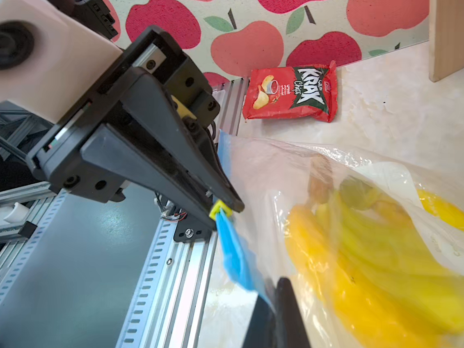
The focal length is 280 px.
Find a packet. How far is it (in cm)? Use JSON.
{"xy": [288, 91], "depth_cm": 56.3}
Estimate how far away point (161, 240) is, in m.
0.488
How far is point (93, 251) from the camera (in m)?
0.534
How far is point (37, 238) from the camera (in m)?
0.628
